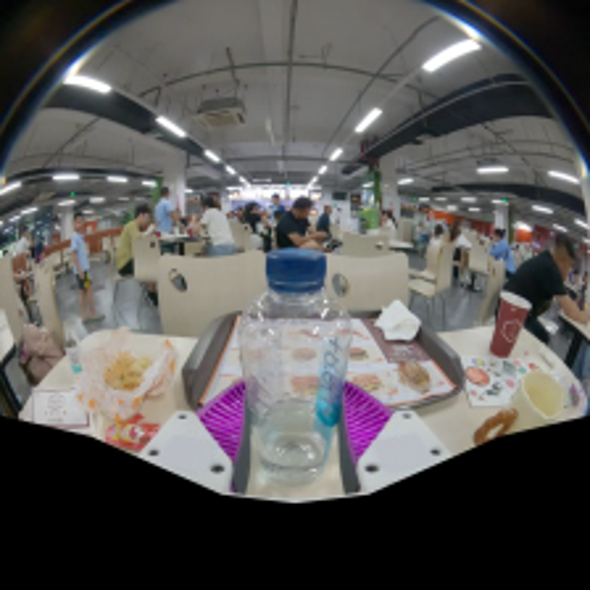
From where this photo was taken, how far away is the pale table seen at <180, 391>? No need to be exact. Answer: 28 centimeters.
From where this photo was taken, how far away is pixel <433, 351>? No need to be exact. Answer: 35 centimeters.
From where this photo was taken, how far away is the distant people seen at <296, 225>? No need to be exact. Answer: 245 centimeters.
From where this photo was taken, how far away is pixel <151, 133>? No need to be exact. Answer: 305 centimeters.
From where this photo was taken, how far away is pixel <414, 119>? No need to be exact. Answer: 293 centimeters.
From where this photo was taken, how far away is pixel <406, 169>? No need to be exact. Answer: 603 centimeters.
